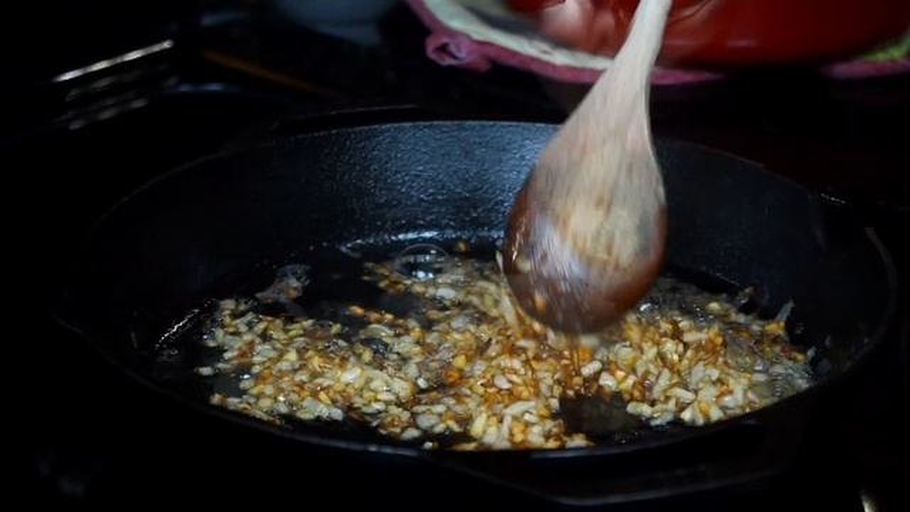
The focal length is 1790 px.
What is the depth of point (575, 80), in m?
0.743
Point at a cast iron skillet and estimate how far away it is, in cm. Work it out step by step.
Pixel: (448, 206)
Opposite edges: (90, 241), (886, 320)
Apparent size = sqrt((886 - 90)^2 + (320 - 241)^2) = 800 px
Actual size ≈ 29.0 cm
Distance from the camera = focal length * actual size / apparent size = 1790 * 29.0 / 800 = 64.9 cm
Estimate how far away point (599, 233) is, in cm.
57.4
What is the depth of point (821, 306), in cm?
62.8
